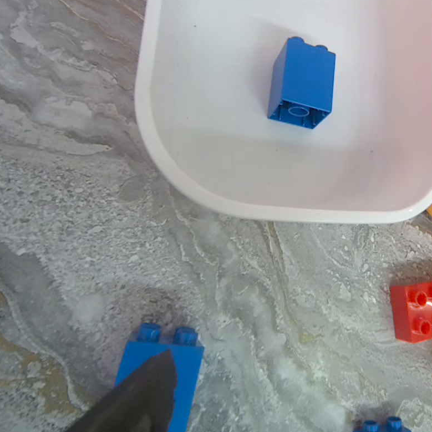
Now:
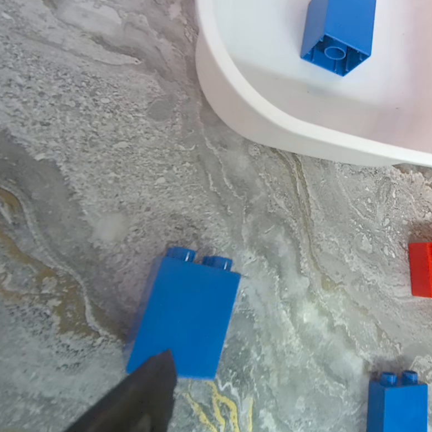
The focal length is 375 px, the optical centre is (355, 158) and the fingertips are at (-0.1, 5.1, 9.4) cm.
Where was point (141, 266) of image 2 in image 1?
[118, 341]
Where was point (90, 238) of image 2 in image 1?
[69, 321]
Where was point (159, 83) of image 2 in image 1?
[129, 165]
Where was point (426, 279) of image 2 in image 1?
[406, 324]
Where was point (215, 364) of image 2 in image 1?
out of view
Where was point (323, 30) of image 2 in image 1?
[281, 95]
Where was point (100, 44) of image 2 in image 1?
[72, 138]
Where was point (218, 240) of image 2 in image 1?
[192, 308]
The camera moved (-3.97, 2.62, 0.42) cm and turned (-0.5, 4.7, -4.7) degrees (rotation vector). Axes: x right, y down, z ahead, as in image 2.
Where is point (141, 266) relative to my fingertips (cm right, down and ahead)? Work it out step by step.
Match in image 1: (118, 341)
Lens distortion: small
Corrected for the turn = (118, 341) rotated by (0.5, -4.7, 4.7) degrees = (58, 325)
Disparity in x = 58 - 141 = -83 px
Pixels from centre = 58 - 355 = -297 px
Depth = (focal length × move right - pixels from centre × move ahead) / disparity = (375 × (-3.97) - (-297) × 0.42) / (-83) = (-1488.75 - (-124.74)) / (-83) = -1364.01 / (-83) = 16.4 cm
Right of the camera ≈ -9.4 cm
Down from the camera ≈ 4.4 cm
From the fingertips = (right, down, depth) - fingertips = (-9.4, 4.4, 16.4) - (-0.1, 5.1, 9.4) = (-9.3, -0.7, 7.0) cm
Would the fingertips close on that exact spot? no
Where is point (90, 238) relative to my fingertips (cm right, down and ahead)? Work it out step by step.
Match in image 1: (69, 321)
Lens distortion: small
Corrected for the turn = (69, 321) rotated by (0.5, -4.7, 4.7) degrees = (5, 302)
Disparity in x = 5 - 90 = -85 px
Pixels from centre = 5 - 355 = -350 px
Depth = (focal length × move right - pixels from centre × move ahead) / disparity = (375 × (-3.97) - (-350) × 0.42) / (-85) = (-1488.75 - (-147)) / (-85) = -1341.75 / (-85) = 15.8 cm
Right of the camera ≈ -11.2 cm
Down from the camera ≈ 3.2 cm
From the fingertips = (right, down, depth) - fingertips = (-11.2, 3.2, 15.8) - (-0.1, 5.1, 9.4) = (-11.1, -1.9, 6.4) cm
Would the fingertips close on that exact spot? no
